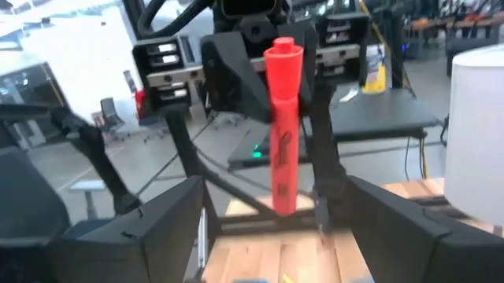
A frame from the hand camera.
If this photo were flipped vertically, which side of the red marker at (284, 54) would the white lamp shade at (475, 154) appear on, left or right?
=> right
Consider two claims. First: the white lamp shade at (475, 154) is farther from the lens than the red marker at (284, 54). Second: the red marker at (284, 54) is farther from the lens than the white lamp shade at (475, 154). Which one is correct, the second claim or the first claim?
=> the first claim
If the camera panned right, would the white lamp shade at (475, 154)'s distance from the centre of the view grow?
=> no
